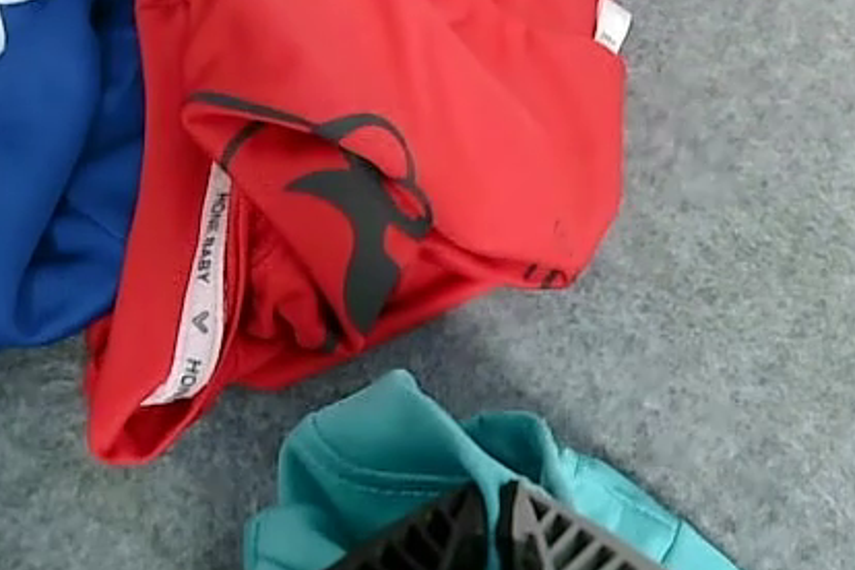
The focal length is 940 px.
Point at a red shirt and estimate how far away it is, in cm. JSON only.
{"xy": [387, 96], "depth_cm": 21.3}
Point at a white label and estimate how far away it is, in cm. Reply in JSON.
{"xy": [199, 337], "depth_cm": 22.2}
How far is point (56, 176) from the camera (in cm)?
21.5
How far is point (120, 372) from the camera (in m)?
0.22
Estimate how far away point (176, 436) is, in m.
0.23
